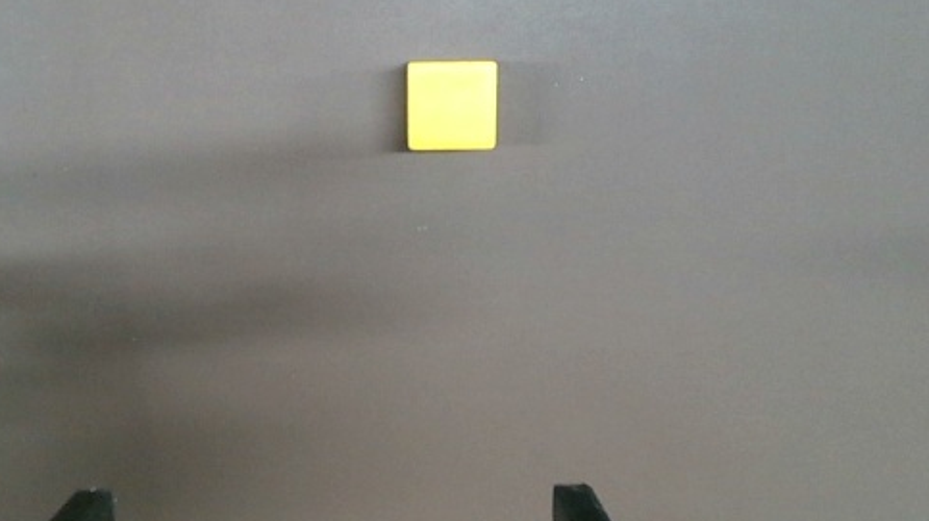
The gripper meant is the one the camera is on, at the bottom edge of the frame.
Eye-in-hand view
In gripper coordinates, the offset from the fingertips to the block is 5.4 cm right, 10.7 cm up and 28.7 cm forward.
